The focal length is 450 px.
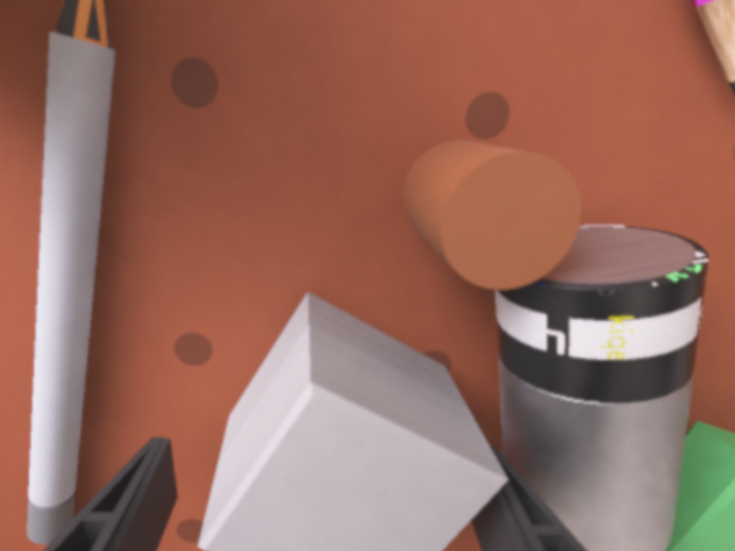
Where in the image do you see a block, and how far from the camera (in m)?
[346,463], 0.070 m

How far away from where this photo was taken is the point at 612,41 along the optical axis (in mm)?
92

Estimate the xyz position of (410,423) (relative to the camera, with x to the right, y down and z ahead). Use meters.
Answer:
(0.007, 0.024, 0.073)

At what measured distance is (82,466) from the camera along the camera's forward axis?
0.352 ft

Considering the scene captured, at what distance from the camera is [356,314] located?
103mm

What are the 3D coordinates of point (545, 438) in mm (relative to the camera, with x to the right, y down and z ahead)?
(33, 31, 88)

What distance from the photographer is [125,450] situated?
0.352 feet

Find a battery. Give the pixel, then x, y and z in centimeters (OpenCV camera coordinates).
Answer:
[604,384], at (3.8, 1.8, 7.9)

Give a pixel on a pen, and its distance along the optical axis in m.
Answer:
(69,235), 0.079 m

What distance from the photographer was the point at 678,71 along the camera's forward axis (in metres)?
0.095

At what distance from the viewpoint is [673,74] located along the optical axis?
9.5 centimetres

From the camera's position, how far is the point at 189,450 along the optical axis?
0.110 metres

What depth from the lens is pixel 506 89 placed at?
0.092m

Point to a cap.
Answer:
(493, 210)
